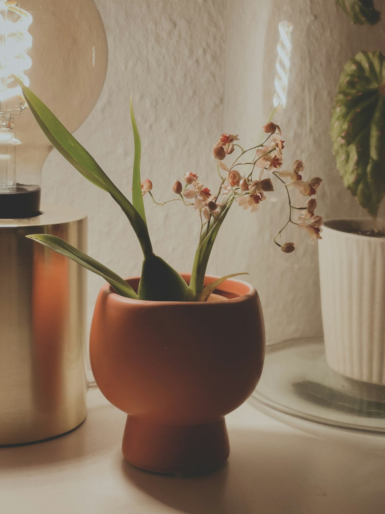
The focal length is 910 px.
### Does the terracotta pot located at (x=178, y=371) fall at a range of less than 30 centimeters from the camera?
no

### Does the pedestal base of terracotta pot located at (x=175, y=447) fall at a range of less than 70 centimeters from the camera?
yes

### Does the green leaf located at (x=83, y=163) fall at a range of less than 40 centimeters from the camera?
no

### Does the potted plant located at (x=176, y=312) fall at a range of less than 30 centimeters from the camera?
no

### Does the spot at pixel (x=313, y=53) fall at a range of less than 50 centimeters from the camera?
no

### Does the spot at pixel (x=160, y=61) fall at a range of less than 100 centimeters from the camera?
yes

